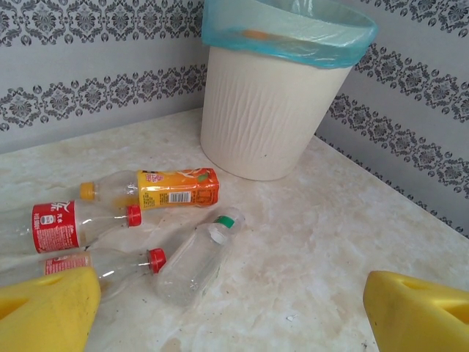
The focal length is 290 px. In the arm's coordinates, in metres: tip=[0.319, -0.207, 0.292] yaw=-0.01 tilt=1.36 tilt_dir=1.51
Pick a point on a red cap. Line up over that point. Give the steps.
Red cap: at (157, 260)
Where the gripper would land: below the picture
Gap right in the picture ≈ -0.040 m
Gap up in the picture ≈ 0.160 m
Picture right, in the arm's axes = (cos(yaw), sin(yaw)) = (cos(-0.01), sin(-0.01)) = (1.000, -0.010)
Picture up, in the arm's axes = (-sin(yaw), cos(yaw)) = (0.010, 1.000)
Move = gap right · picture right + gap up · picture up = -0.040 · (1.000, -0.010) + 0.160 · (0.010, 1.000) = (-0.038, 0.160) m
Target = tip + move = (0.319, -0.207) + (-0.038, 0.160) = (0.281, -0.047) m
Length of the move = √((-0.038)² + 0.160²) = 0.164 m
Lined up before the move (within 0.02 m)? 0.164 ≥ 0.02, so no
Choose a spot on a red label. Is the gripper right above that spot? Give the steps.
Red label: at (55, 225)
Where the gripper would land: below the picture
Gap right in the picture ≈ -0.165 m
Gap up in the picture ≈ 0.176 m
Picture right, in the arm's axes = (cos(yaw), sin(yaw)) = (cos(-0.01), sin(-0.01)) = (1.000, -0.010)
Picture up, in the arm's axes = (-sin(yaw), cos(yaw)) = (0.010, 1.000)
Move = gap right · picture right + gap up · picture up = -0.165 · (1.000, -0.010) + 0.176 · (0.010, 1.000) = (-0.163, 0.178) m
Target = tip + move = (0.319, -0.207) + (-0.163, 0.178) = (0.156, -0.029) m
Length of the move = √((-0.163)² + 0.178²) = 0.241 m
Lined up (within 0.02 m)? 0.241 ≥ 0.02, so no
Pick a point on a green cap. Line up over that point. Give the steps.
Green cap: at (225, 221)
Where the gripper would land: below the picture
Gap right in the picture ≈ 0.043 m
Gap up in the picture ≈ 0.234 m
Picture right, in the arm's axes = (cos(yaw), sin(yaw)) = (cos(-0.01), sin(-0.01)) = (1.000, -0.010)
Picture up, in the arm's axes = (-sin(yaw), cos(yaw)) = (0.010, 1.000)
Move = gap right · picture right + gap up · picture up = 0.043 · (1.000, -0.010) + 0.234 · (0.010, 1.000) = (0.045, 0.234) m
Target = tip + move = (0.319, -0.207) + (0.045, 0.234) = (0.364, 0.027) m
Length of the move = √(0.045² + 0.234²) = 0.238 m
Lined up before the move (within 0.02 m)? 0.238 ≥ 0.02, so no
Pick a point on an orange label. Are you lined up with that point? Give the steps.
Orange label: at (176, 188)
Where the gripper would land: below the picture
Gap right in the picture ≈ -0.036 m
Gap up in the picture ≈ 0.276 m
Picture right, in the arm's axes = (cos(yaw), sin(yaw)) = (cos(-0.01), sin(-0.01)) = (1.000, -0.010)
Picture up, in the arm's axes = (-sin(yaw), cos(yaw)) = (0.010, 1.000)
Move = gap right · picture right + gap up · picture up = -0.036 · (1.000, -0.010) + 0.276 · (0.010, 1.000) = (-0.033, 0.276) m
Target = tip + move = (0.319, -0.207) + (-0.033, 0.276) = (0.286, 0.069) m
Length of the move = √((-0.033)² + 0.276²) = 0.278 m
Lined up (within 0.02 m)? 0.278 ≥ 0.02, so no
